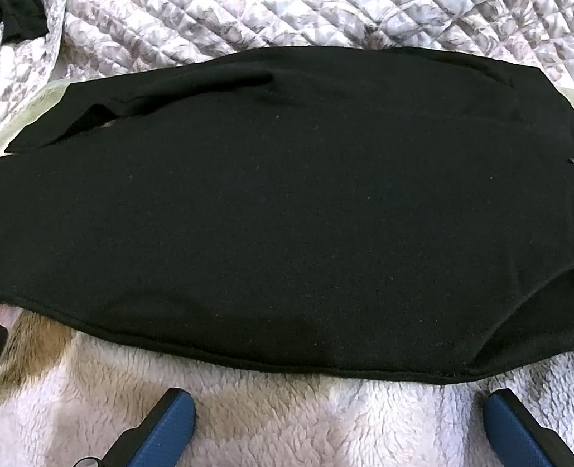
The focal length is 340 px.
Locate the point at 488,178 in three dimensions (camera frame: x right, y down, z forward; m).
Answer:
(0.101, -0.032, 0.153)

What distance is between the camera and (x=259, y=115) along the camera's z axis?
222 millimetres

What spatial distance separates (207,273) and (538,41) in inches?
17.83

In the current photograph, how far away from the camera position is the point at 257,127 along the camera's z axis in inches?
8.22

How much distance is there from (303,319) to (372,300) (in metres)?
0.024

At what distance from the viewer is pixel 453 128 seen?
7.56 inches

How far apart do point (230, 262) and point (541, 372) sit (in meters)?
0.125

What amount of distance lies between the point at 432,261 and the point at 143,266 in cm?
11.7

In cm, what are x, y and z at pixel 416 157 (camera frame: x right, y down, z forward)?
(6.7, -4.2, 17.0)

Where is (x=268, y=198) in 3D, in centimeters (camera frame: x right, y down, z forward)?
(-0.8, -1.6, 15.5)

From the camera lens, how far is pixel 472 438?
0.080 meters

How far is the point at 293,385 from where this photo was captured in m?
0.103

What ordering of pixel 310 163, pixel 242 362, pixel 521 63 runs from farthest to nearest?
1. pixel 521 63
2. pixel 310 163
3. pixel 242 362

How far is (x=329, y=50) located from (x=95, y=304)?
11.08 inches

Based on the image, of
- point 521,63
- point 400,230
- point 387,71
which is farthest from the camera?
point 521,63

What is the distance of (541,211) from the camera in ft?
0.432

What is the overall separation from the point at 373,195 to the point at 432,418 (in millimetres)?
98

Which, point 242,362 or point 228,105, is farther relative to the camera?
point 228,105

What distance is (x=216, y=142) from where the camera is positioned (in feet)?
0.655

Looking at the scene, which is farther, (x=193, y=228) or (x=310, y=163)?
(x=310, y=163)

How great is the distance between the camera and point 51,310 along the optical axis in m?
0.125

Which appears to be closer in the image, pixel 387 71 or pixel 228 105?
pixel 228 105

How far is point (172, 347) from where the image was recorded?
111mm
